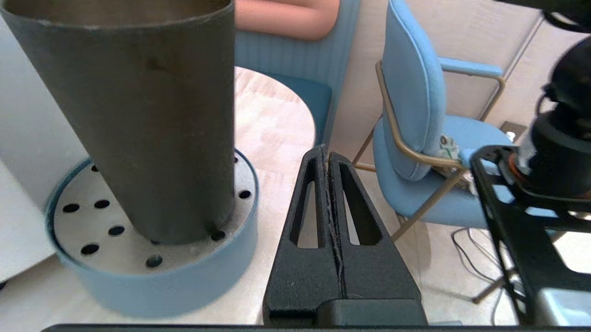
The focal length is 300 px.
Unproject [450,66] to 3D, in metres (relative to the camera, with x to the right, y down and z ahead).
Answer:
(0.514, -0.343, 0.989)

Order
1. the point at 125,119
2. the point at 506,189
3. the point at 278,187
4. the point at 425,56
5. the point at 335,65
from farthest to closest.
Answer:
1. the point at 335,65
2. the point at 425,56
3. the point at 506,189
4. the point at 278,187
5. the point at 125,119

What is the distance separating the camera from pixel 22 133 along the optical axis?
15.7 centimetres

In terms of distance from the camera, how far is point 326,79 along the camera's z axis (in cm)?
110.2

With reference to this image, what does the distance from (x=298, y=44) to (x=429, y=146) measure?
24.44 inches

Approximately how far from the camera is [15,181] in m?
0.164

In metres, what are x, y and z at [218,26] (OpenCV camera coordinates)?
(-0.028, -0.053, 0.110)

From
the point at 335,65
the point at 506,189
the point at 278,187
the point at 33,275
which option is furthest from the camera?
the point at 335,65

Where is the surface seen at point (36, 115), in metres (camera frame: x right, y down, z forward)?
(-0.140, -0.029, 0.161)

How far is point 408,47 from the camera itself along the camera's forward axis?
0.602 m

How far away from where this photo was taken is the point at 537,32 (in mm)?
978

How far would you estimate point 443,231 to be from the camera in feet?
3.924

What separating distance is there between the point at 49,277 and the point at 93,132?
0.495 feet

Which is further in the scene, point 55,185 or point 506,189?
point 506,189

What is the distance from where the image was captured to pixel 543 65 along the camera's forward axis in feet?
3.408

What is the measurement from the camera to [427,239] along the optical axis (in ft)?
3.802

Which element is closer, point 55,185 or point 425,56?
point 55,185

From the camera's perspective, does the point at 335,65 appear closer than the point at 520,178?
No

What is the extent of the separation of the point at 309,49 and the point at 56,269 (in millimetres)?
980

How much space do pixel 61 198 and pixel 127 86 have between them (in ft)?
0.423

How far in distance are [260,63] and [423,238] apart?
901 mm

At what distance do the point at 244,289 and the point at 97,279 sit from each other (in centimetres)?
8.8

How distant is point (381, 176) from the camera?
0.874 metres
